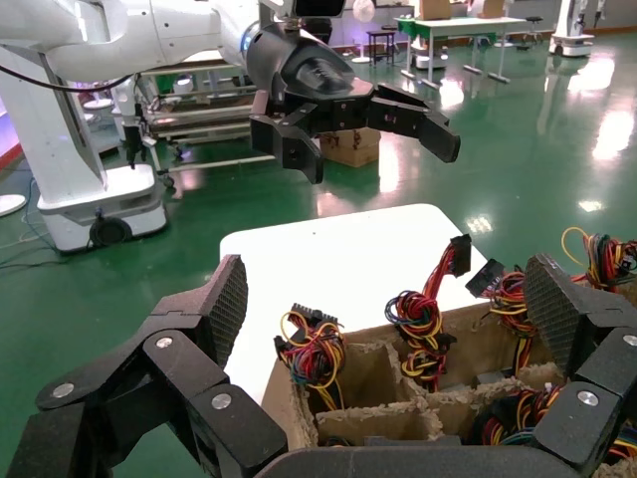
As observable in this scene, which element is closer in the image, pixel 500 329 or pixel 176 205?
pixel 500 329

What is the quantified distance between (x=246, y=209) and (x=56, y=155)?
1013mm

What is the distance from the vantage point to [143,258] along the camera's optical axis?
7.565ft

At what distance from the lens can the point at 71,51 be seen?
21.67 inches

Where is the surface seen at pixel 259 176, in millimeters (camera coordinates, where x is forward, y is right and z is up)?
(3191, -420, 448)

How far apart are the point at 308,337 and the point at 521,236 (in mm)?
2198

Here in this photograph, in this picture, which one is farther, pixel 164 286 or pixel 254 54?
pixel 164 286

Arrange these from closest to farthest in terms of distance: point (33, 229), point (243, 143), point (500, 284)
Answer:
1. point (500, 284)
2. point (33, 229)
3. point (243, 143)

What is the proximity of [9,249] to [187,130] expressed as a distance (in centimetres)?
133.0

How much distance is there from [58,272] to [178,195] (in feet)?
3.04

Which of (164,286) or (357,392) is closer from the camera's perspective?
(357,392)

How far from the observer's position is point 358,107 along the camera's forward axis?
355 millimetres

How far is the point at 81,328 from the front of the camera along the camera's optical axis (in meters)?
1.87

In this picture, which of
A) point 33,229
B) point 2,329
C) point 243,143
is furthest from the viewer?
point 243,143

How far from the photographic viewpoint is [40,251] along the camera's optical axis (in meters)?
2.41

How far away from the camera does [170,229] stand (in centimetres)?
255.8

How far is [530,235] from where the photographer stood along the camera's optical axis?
2270 millimetres

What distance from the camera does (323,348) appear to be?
352mm

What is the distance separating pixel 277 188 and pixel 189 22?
2.47m

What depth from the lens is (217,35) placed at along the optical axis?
545 mm

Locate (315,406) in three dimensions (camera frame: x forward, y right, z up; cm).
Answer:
(40.8, -0.3, -15.8)

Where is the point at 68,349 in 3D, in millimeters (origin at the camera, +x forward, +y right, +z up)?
(1766, -972, -431)

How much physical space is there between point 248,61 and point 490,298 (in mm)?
340
